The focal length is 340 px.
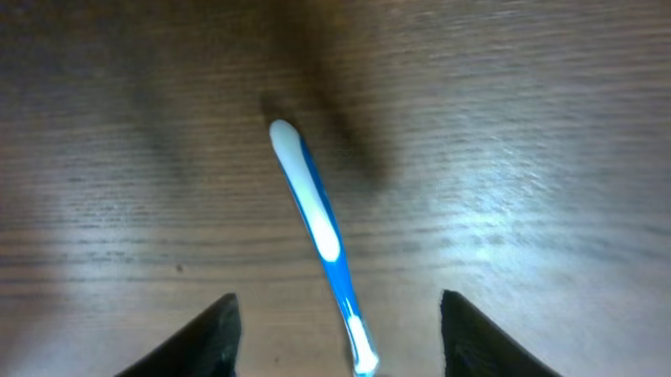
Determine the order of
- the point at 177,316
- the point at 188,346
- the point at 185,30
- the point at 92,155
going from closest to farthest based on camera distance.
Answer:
the point at 188,346
the point at 185,30
the point at 92,155
the point at 177,316

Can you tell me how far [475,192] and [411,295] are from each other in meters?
0.054

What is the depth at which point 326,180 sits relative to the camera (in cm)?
11.5

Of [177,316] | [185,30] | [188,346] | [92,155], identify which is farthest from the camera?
[177,316]

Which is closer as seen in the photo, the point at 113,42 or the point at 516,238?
the point at 113,42

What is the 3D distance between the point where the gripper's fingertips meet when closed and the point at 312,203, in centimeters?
3.3

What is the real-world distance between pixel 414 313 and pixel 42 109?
15.6cm

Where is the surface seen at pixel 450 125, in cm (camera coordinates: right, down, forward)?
(3.6, -1.9, 10.4)

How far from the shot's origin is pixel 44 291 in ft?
0.487

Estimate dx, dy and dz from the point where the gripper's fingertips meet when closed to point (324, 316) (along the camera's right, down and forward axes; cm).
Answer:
(-0.3, 2.3, 5.6)

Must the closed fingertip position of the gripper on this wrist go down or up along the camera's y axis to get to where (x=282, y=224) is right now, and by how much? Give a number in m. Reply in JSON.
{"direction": "up", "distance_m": 0.021}

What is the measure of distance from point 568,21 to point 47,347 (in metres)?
0.253

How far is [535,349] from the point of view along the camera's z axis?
0.518 feet

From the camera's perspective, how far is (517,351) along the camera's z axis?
6.3cm

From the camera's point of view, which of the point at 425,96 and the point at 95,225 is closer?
the point at 425,96

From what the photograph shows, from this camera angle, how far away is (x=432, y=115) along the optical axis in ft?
0.338

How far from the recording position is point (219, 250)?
0.437ft

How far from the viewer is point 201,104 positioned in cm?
10.3

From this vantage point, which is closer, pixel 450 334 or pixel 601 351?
pixel 450 334

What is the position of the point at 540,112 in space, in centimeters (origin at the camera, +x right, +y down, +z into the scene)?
(6.2, -2.2, 10.1)

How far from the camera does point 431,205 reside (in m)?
0.119

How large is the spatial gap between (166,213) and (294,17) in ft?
0.270

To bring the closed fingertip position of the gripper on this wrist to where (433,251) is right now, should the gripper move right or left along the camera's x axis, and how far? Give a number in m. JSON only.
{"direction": "right", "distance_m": 0.039}

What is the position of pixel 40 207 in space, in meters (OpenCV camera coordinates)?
(-0.109, 0.008, 0.125)

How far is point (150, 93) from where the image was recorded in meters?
0.102
